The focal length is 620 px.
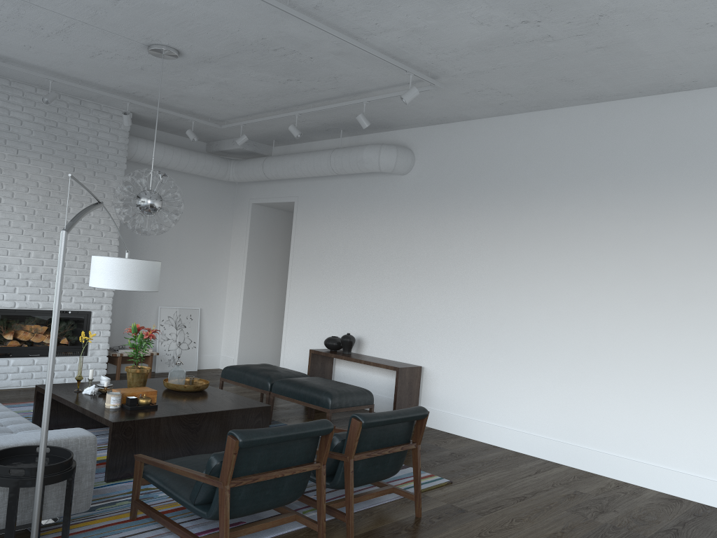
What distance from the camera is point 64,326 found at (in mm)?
6939

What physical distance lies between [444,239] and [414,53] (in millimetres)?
2302

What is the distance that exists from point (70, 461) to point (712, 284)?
4563mm

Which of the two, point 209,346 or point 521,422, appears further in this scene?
point 209,346

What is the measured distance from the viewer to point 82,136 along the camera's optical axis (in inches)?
274

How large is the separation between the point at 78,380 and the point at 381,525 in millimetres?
2652

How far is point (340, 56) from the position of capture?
4.95m

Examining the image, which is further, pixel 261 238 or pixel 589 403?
pixel 261 238

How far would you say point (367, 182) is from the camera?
7393mm

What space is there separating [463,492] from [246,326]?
515 cm

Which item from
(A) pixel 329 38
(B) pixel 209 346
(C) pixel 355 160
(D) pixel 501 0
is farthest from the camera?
(B) pixel 209 346

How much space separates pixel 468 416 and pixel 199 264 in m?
4.52

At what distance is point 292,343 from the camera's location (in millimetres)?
8091

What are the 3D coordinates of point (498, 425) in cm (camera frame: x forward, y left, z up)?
(596, -135, -150)

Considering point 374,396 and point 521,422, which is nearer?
point 521,422

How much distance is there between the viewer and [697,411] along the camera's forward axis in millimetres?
4801

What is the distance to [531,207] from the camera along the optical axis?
19.4 feet

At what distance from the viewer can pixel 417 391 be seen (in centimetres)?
654

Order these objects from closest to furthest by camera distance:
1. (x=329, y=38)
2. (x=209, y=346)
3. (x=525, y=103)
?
(x=329, y=38) < (x=525, y=103) < (x=209, y=346)

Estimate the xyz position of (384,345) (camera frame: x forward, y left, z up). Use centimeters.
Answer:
(701, -30, -87)

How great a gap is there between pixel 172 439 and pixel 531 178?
12.9ft

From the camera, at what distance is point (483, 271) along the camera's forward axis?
620cm

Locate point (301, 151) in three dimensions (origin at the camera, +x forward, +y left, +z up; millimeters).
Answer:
(8265, 760, 1561)
